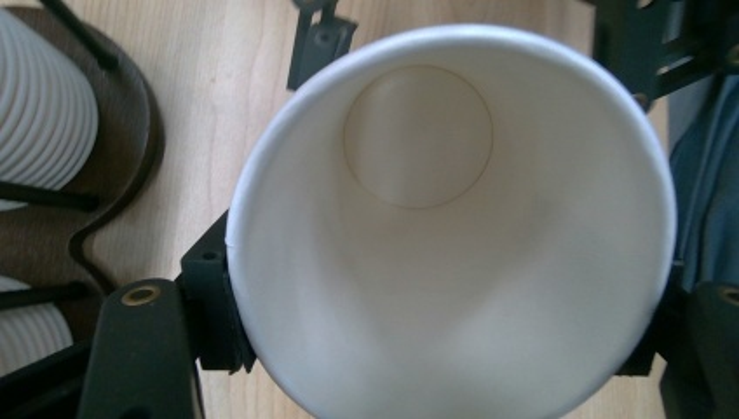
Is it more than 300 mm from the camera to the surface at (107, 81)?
No.
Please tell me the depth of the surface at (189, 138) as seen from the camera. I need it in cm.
18.3 cm.
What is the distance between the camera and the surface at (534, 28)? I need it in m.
0.218 m.
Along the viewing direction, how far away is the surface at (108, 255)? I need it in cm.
17.3 cm.
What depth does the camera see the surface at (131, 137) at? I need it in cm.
17.0 cm.
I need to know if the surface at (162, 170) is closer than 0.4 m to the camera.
Yes.
